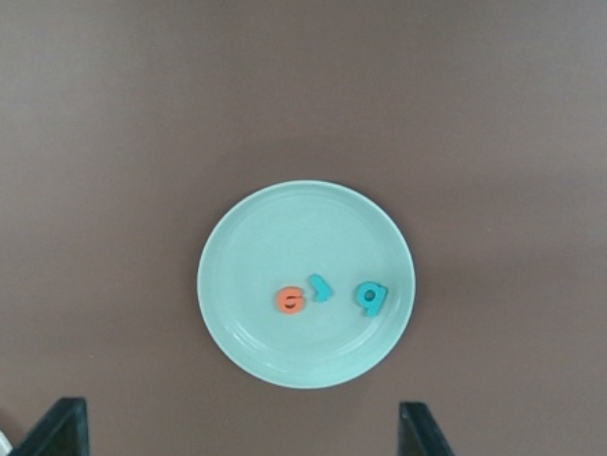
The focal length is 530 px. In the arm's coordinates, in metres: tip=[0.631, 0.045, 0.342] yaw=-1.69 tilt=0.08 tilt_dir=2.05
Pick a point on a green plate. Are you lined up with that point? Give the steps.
Green plate: at (296, 230)
Where the gripper would land: (291, 225)
Offset right in the image: about 0.005 m
Offset up in the image: about -0.005 m
Image right, in the arm's axes = (cos(yaw), sin(yaw)) = (cos(-1.69), sin(-1.69)) = (-0.119, -0.993)
Image up, in the arm's axes = (-sin(yaw), cos(yaw)) = (0.993, -0.119)
Move = offset right * image right + offset up * image up = 0.005 * (-0.119, -0.993) + (-0.005) * (0.993, -0.119) = (-0.006, -0.004) m
New position = tip + move = (0.631, 0.045) + (-0.006, -0.004) = (0.625, 0.041) m
Length of the move = sqrt((-0.006)^2 + (-0.004)^2) = 0.007 m
Lined up (within 0.02 m)? 0.007 < 0.02, so yes
